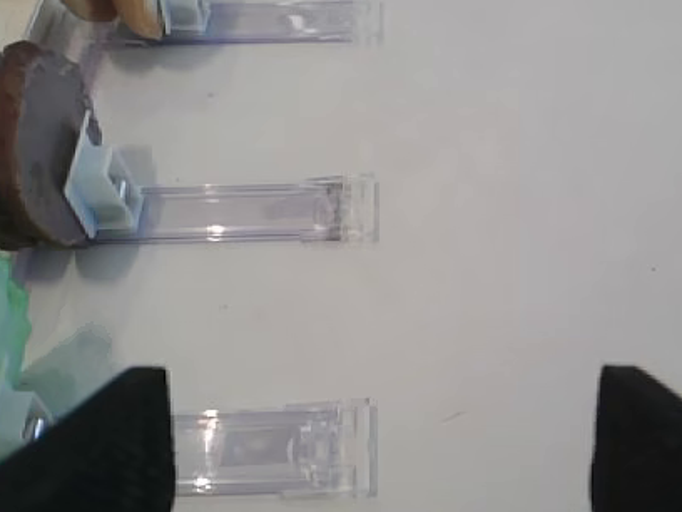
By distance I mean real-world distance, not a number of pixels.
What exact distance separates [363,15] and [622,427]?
42.6 cm

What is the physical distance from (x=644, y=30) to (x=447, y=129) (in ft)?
0.459

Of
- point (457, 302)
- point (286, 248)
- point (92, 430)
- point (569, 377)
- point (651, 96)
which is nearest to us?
point (92, 430)

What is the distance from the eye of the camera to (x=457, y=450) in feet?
1.080

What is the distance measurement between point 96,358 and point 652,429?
0.312m

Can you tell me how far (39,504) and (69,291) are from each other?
12.90 inches

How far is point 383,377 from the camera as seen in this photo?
352 millimetres

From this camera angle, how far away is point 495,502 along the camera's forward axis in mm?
316

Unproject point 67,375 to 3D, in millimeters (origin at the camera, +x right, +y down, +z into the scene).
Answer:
(-120, 52, 367)

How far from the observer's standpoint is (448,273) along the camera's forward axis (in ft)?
1.249

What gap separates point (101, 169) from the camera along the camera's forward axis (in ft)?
1.247

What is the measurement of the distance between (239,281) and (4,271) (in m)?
0.105

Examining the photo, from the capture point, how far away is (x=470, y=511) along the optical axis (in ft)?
1.032

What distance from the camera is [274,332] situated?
37.0 centimetres

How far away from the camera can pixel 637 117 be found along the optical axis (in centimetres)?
43.0

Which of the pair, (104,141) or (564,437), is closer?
(564,437)

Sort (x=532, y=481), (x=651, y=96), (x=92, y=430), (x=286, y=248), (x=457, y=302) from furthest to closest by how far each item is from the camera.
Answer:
1. (x=651, y=96)
2. (x=286, y=248)
3. (x=457, y=302)
4. (x=532, y=481)
5. (x=92, y=430)

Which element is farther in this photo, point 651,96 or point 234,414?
point 651,96

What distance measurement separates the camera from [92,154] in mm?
386

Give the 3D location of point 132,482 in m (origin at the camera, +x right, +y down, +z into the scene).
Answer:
(-0.026, 0.029, 0.106)

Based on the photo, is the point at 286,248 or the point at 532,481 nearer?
the point at 532,481

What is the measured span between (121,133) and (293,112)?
94mm

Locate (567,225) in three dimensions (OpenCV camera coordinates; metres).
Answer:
(0.110, -0.015, 0.392)
